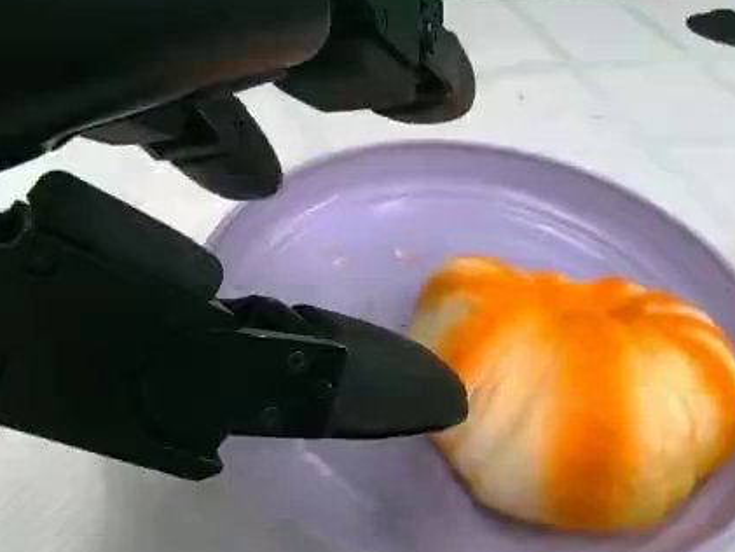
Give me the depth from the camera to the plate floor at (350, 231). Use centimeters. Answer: 28.9 cm
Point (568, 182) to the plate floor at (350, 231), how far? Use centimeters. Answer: 9.6 cm
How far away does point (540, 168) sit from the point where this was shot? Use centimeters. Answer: 30.1 cm
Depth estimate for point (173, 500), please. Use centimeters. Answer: 20.6 cm
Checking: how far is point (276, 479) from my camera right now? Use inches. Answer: 7.9 in
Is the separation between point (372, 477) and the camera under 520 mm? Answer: Yes
